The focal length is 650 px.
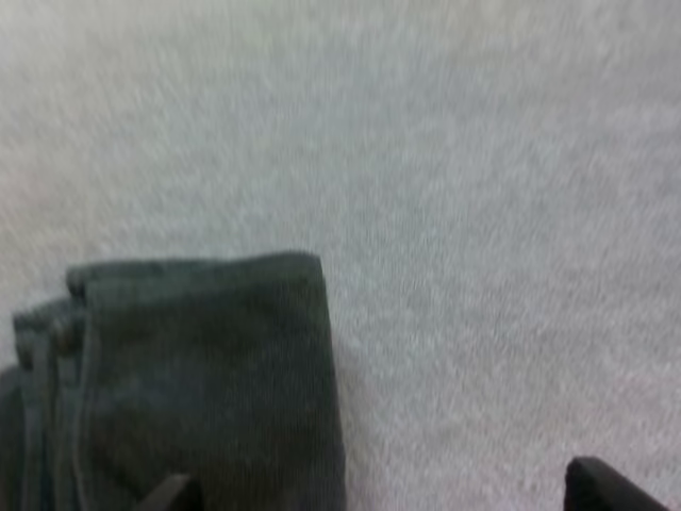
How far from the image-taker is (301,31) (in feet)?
1.251

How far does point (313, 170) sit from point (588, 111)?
16.8 cm

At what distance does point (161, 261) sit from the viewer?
33.4 cm

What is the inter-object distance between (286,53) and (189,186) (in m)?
0.098

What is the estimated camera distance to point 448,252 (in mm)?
349

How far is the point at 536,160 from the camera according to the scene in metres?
0.372

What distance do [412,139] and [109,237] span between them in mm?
172

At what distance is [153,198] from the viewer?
0.345m

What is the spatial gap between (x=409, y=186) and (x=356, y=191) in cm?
2.9

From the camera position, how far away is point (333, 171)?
35.8 centimetres

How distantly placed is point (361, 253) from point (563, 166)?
0.424 feet

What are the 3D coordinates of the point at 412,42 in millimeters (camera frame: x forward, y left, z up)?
(386, -34, 133)

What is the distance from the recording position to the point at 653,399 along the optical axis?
334 mm

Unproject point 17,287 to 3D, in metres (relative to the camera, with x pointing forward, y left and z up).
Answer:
(0.327, 0.169, -0.010)

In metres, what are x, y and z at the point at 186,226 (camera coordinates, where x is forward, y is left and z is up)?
(0.342, 0.088, 0.022)

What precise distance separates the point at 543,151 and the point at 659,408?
152 mm

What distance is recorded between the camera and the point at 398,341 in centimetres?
33.2

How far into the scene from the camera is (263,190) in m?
0.351
